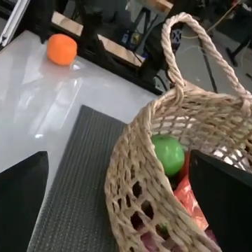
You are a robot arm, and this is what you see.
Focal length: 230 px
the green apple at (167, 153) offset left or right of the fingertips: 11 centimeters right.
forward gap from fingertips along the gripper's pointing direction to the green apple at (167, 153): 26 centimeters.
